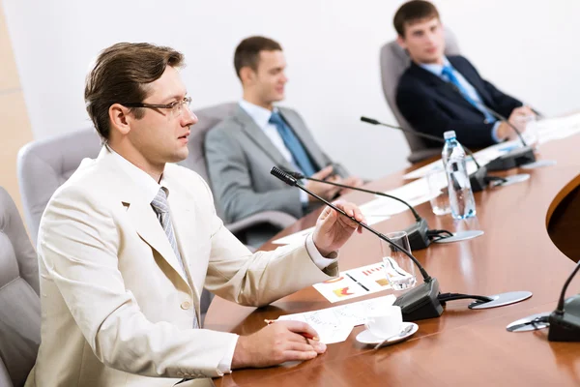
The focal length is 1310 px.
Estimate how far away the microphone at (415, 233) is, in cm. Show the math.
Opposite edges: (283, 168), (419, 250)
Physical span across the view ≈ 30.5 cm
Span in pixels = sqrt((419 - 283)^2 + (250 - 168)^2) = 159 px
Distance = focal length * physical span / span in pixels = 1310 * 30.5 / 159 = 251.3 cm
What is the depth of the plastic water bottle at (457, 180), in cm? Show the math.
Opposite edges: (450, 130), (465, 219)
Physical span across the view ≈ 18.8 cm
Span in pixels = sqrt((465 - 450)^2 + (219 - 130)^2) = 90 px
Distance = focal length * physical span / span in pixels = 1310 * 18.8 / 90 = 273.6 cm
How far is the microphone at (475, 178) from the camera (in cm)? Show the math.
Opposite edges: (362, 116), (481, 190)
Physical span across the view ≈ 32.1 cm
Span in pixels = sqrt((481 - 362)^2 + (190 - 116)^2) = 140 px
Distance = focal length * physical span / span in pixels = 1310 * 32.1 / 140 = 300.4 cm
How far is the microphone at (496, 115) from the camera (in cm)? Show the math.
Opposite edges: (449, 79), (528, 145)
Physical span across the view ≈ 24.9 cm
Span in pixels = sqrt((528 - 449)^2 + (145 - 79)^2) = 103 px
Distance = focal length * physical span / span in pixels = 1310 * 24.9 / 103 = 316.7 cm
